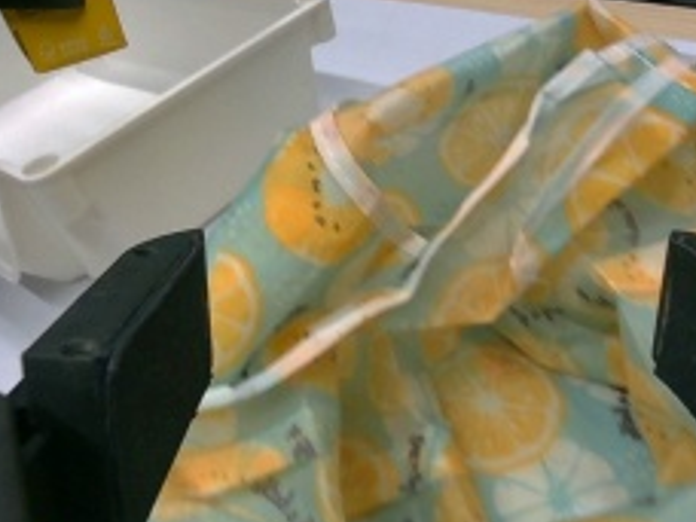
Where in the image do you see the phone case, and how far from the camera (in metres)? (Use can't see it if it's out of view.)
can't see it

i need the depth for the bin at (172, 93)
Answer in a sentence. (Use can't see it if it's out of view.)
It's about 0.303m away.

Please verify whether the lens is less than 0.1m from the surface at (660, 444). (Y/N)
N

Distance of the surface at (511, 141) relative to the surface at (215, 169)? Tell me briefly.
Around 0.175m.

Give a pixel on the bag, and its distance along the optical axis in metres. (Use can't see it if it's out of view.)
(523, 242), 0.201m

